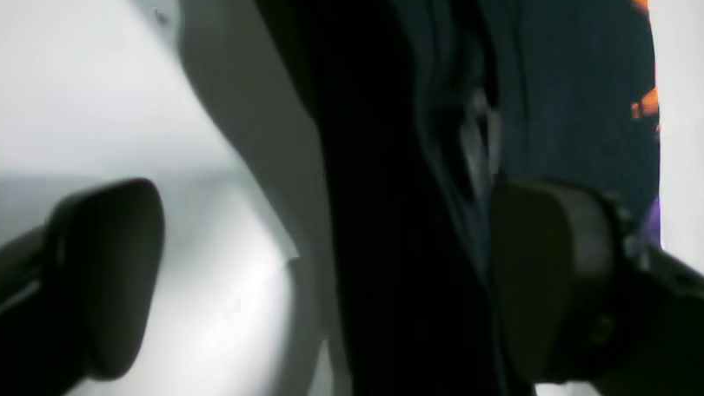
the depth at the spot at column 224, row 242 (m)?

about 0.15 meters

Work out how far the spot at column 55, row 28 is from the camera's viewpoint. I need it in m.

about 0.12 meters

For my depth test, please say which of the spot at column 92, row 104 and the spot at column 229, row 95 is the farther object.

the spot at column 229, row 95

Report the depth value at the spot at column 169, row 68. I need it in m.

about 0.14 meters

